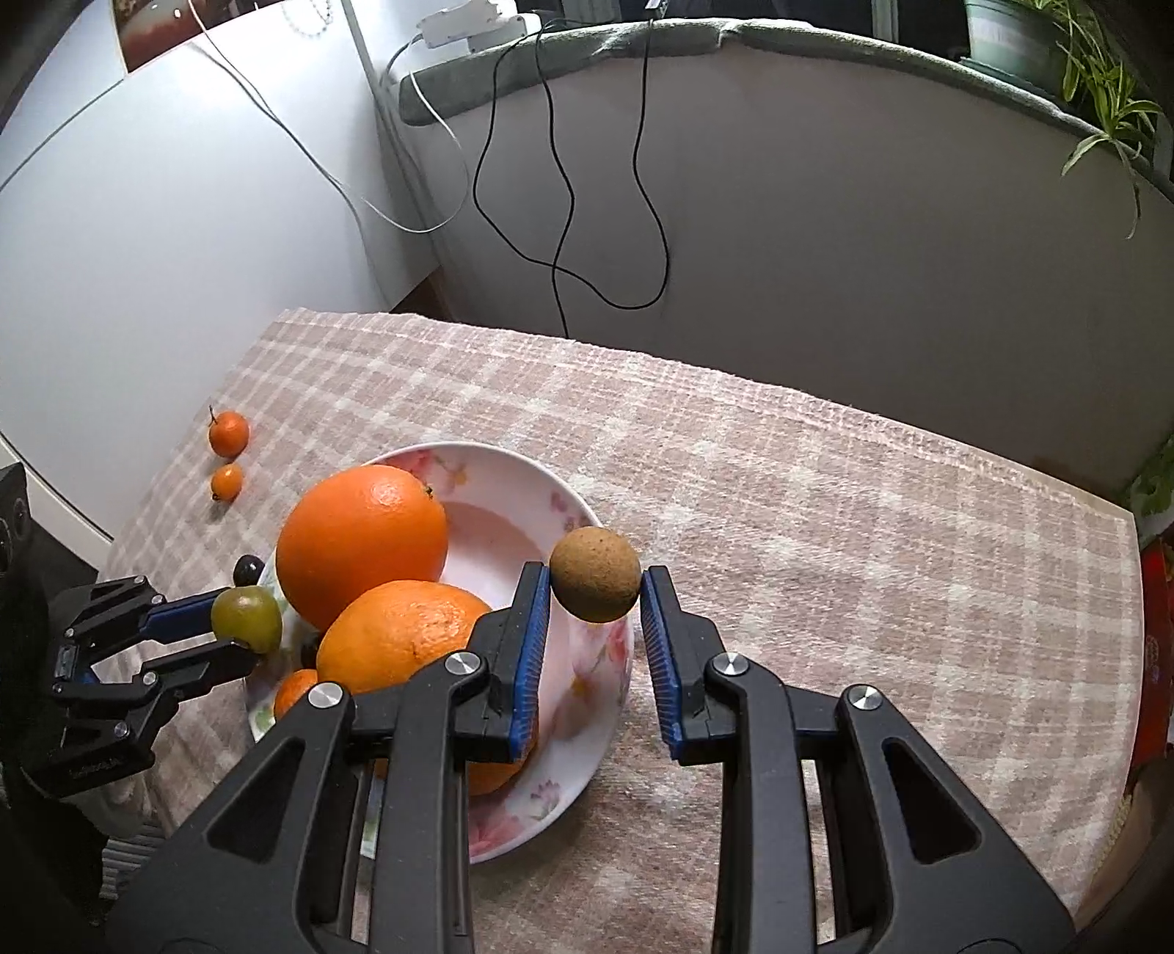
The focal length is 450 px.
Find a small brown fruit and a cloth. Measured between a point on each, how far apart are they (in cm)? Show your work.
Small brown fruit: at (593, 561), depth ≈ 11.4 cm
Cloth: at (845, 544), depth ≈ 17.1 cm
Offset across the image ≈ 11.0 cm
Depth offset = 17.1 - 11.4 = 5.7 cm
Total distance = √(offset across the image² + depth offset²) = √(11.0² + 5.7²) = 12.4 cm
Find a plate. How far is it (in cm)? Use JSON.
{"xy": [507, 508], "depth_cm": 18.5}
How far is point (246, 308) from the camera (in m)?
0.39
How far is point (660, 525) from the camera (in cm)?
19.4
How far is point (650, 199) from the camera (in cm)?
42.4
